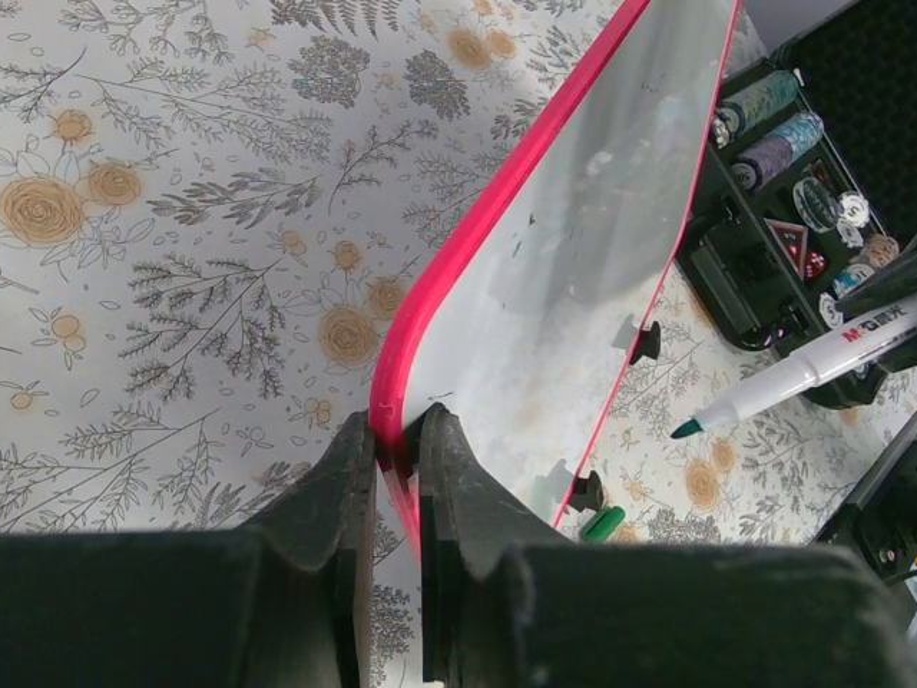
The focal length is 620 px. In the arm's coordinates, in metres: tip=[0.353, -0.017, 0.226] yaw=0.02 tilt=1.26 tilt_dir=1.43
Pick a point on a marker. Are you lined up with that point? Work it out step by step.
Marker: pixel (851, 344)
Going straight down, the gripper lands at: (229, 506)
Error right in the image: about 0.088 m
Error up in the image: about 0.018 m
Image right, in the arm's axes = (cos(yaw), sin(yaw)) = (cos(0.02), sin(0.02)) = (1.000, 0.020)
Image up, in the arm's axes = (-sin(yaw), cos(yaw)) = (-0.020, 1.000)
Move = error right * image right + error up * image up = 0.088 * (1.000, 0.020) + 0.018 * (-0.020, 1.000) = (0.088, 0.020) m
New position = tip + move = (0.353, -0.017) + (0.088, 0.020) = (0.441, 0.003) m
Length of the move = sqrt(0.088^2 + 0.020^2) = 0.090 m
Lined up (within 0.02 m)? 0.090 >= 0.02, so no
